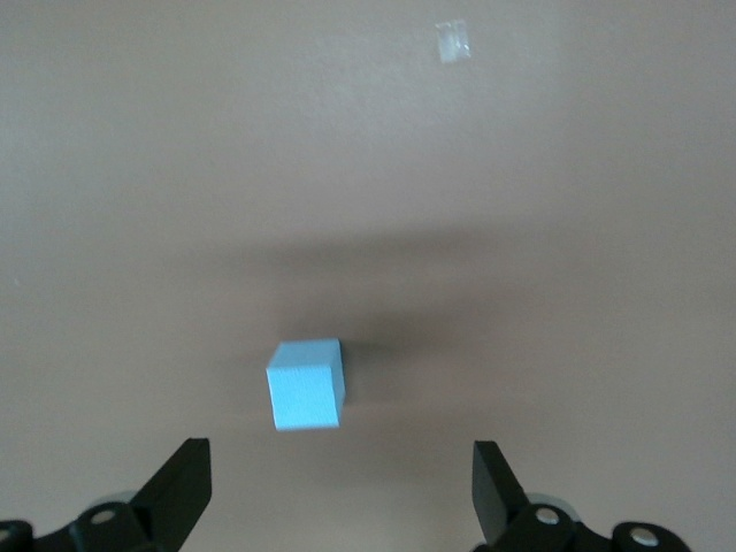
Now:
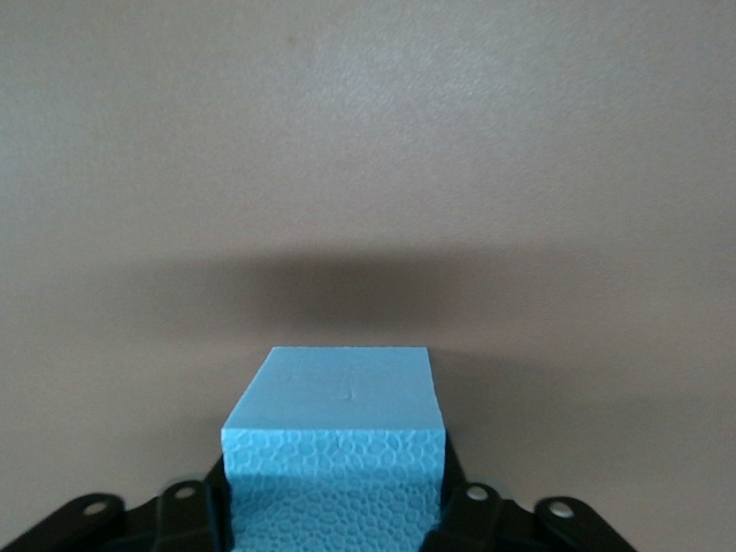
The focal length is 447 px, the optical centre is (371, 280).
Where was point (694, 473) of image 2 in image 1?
[447, 387]
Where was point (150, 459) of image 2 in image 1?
[234, 384]
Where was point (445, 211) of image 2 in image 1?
[342, 291]
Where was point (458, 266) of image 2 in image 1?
[349, 310]
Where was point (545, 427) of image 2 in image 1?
[387, 369]
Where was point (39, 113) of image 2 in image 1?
[196, 258]
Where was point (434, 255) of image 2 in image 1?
[339, 306]
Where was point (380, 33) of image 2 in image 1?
[315, 232]
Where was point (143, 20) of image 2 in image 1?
[233, 228]
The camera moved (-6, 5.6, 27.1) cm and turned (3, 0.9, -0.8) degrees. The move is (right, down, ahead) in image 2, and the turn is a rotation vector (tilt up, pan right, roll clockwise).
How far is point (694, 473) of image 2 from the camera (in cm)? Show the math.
Same point in image 1: (447, 387)
Lens distortion: small
Corrected for the turn = (447, 387) rotated by (-3, -0.9, 0.8) degrees = (439, 413)
Shift in x = 439 - 694 = -255 px
Pixels from centre = 439 - 371 = 68 px
Depth = (focal length * move right - pixels from centre * move ahead) / shift = (447 * (-6) - 68 * 27.1) / (-255) = (-2682 - 1842.8) / (-255) = -4524.8 / (-255) = 17.7 cm
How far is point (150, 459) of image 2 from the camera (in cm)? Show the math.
Same point in image 1: (234, 384)
Lens distortion: small
Corrected for the turn = (234, 384) rotated by (-3, -0.9, 0.8) degrees = (223, 408)
Shift in x = 223 - 150 = 73 px
Pixels from centre = 223 - 371 = -148 px
Depth = (focal length * move right - pixels from centre * move ahead) / shift = (447 * (-6) - (-148) * 27.1) / 73 = (-2682 - (-4010.8)) / 73 = 1328.8 / 73 = 18.2 cm
